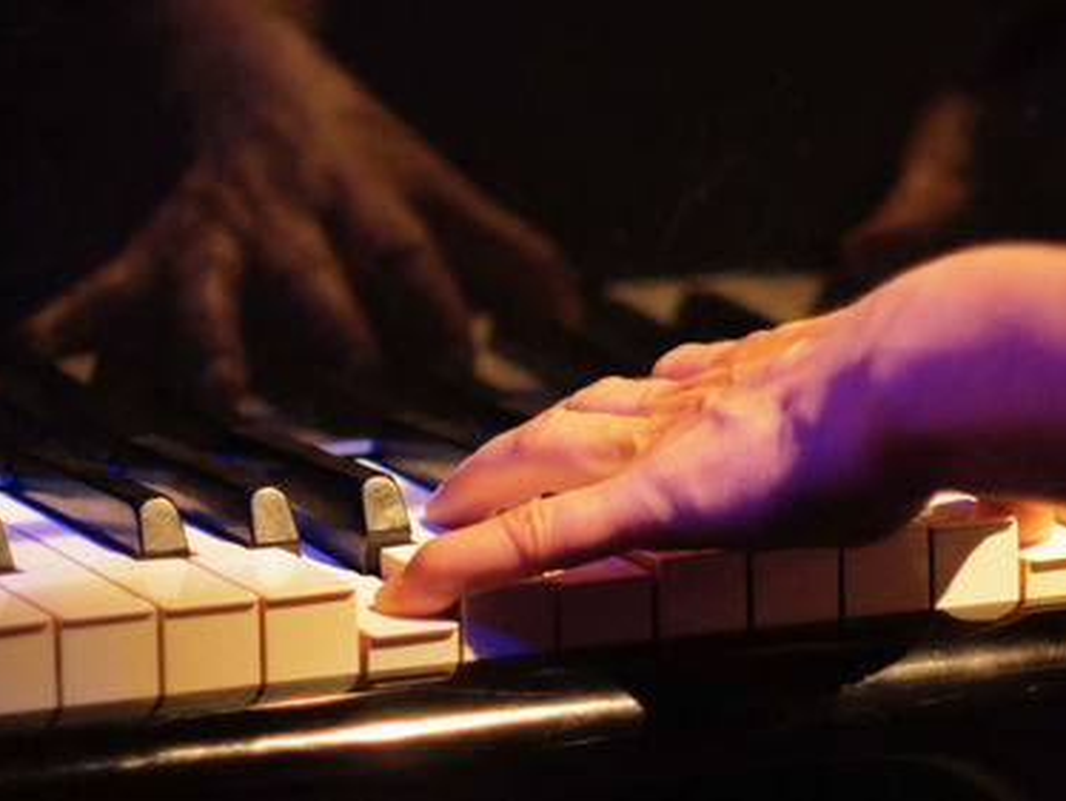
Tell me the distance between the camera and the white piano key located at (180, 608). (in meters)
About 0.64 meters
To grasp the black piano key located at (275, 454), what opening width is needed, in meters?
About 0.01 meters
How far are the black piano key located at (275, 454) and the white piano key located at (180, 608) from each other, in meters?
About 0.11 meters
